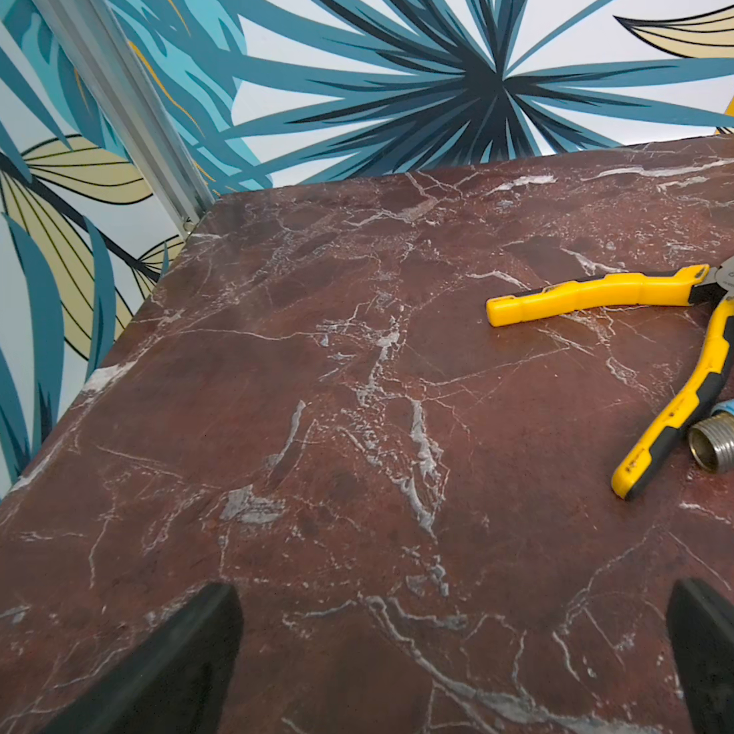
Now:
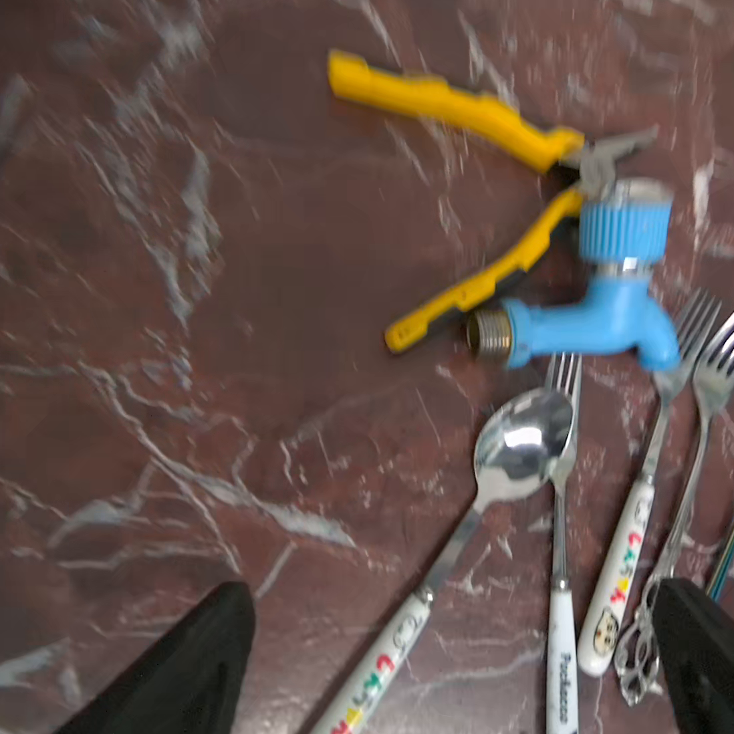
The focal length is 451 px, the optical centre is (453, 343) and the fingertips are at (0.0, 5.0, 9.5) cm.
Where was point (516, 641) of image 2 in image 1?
out of view
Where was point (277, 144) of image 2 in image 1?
[466, 375]
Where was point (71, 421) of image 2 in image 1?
[356, 655]
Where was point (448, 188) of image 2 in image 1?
[610, 350]
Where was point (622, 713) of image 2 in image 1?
out of view
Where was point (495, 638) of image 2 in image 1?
out of view
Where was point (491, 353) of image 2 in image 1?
[733, 458]
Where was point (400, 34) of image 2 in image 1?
[526, 276]
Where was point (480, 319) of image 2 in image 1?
[701, 427]
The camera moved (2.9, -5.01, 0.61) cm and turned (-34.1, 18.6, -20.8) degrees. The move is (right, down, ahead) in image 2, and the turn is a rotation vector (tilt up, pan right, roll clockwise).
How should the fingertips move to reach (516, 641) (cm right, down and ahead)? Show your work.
Match in image 1: out of view, so can't triangulate
Depth by eye ≈ 20.1 cm
Right of the camera ≈ 2.8 cm
Down from the camera ≈ 12.5 cm
Offset = (right, down, depth) − fingertips = (2.8, 12.5, 20.1) − (0.0, 5.0, 9.5) = (2.8, 7.5, 10.6) cm
Between the fingers? no
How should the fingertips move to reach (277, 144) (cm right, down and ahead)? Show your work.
Match in image 1: (466, 375)
Lens distortion: small, but non-square pixels can throw off triangulation
Depth by eye ≈ 19.4 cm
Right of the camera ≈ -7.6 cm
Down from the camera ≈ -8.1 cm
Offset = (right, down, depth) − fingertips = (-7.6, -8.1, 19.4) − (0.0, 5.0, 9.5) = (-7.6, -13.1, 9.9) cm
Between the fingers? no
